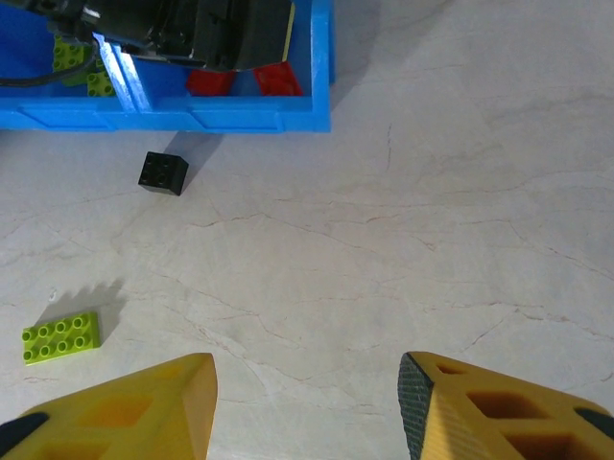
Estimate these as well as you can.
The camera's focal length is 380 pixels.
Vertical direction of the lime-green lego at (62, 337) from the blue tray at (154, 100) in the frame: down
For the lime-green lego at (62, 337) to be centred across the width of the image, it must move to the right.
